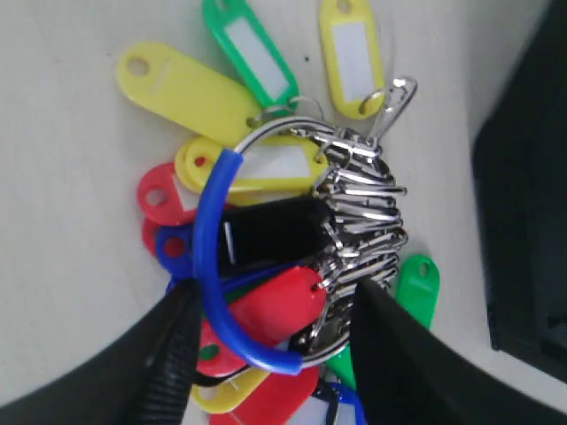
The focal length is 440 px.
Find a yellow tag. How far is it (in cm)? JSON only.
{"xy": [162, 80], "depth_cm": 13.4}
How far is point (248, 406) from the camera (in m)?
0.156
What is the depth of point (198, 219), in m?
0.124
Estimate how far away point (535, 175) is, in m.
0.189
